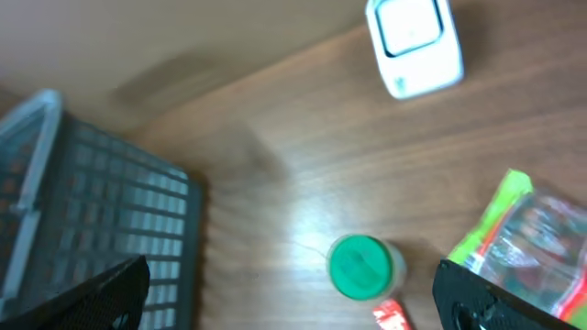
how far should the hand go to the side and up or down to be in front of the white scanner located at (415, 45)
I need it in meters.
0.151 meters right and 0.053 meters up.
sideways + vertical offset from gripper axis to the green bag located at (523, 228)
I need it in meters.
0.223 meters right and 0.104 meters down.
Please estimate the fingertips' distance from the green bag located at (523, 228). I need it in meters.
0.295 meters.
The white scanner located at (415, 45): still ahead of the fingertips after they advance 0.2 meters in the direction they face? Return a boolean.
True
